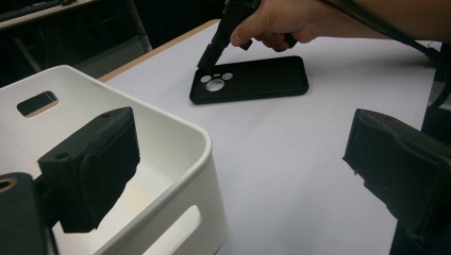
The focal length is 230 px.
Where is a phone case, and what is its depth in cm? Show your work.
Pixel: (272, 77)
Edge pixels: (192, 84), (306, 74)
Apparent span = sqrt((306 - 192)**2 + (84 - 74)**2) = 114 px
Real span ~ 17.0 cm
Distance from the camera = focal length * real span / apparent span = 230 * 17.0 / 114 = 34.3 cm
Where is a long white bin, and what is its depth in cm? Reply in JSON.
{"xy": [165, 219], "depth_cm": 10.9}
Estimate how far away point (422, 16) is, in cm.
25.5
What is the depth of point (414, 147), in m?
0.065
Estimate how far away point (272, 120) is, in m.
0.277
